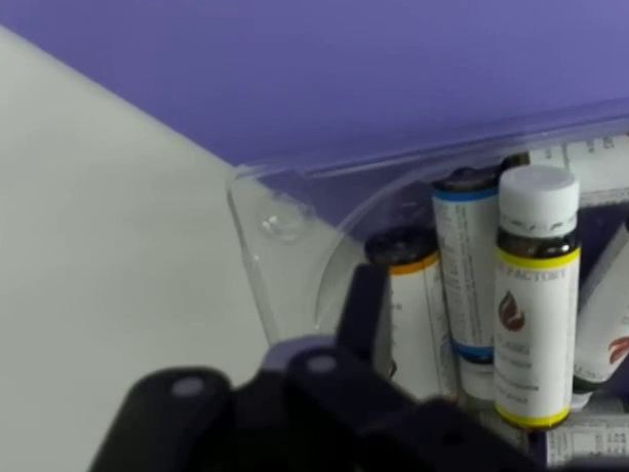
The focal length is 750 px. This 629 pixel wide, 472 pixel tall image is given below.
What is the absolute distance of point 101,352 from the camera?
28.8 cm

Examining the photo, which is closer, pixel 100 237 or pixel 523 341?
pixel 523 341

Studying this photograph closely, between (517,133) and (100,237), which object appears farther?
(100,237)

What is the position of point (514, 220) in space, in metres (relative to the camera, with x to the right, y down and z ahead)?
(0.053, -0.004, 0.196)

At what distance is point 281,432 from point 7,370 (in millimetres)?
209

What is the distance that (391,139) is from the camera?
238mm

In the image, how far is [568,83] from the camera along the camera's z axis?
0.221m

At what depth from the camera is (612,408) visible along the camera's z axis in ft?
0.807

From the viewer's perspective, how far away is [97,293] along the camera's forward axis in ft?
0.913

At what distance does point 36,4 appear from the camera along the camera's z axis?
0.241 meters

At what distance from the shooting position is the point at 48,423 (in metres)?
0.303

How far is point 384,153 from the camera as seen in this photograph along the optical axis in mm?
240

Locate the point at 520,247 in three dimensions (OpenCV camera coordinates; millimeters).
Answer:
(55, 3, 196)

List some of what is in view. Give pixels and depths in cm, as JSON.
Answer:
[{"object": "yellow-banded bottle", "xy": [535, 329], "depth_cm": 20.3}]

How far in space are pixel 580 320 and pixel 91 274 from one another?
165mm

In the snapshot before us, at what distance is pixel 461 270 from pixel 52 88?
0.139m

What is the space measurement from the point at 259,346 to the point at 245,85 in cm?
9.3

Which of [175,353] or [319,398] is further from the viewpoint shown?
[175,353]
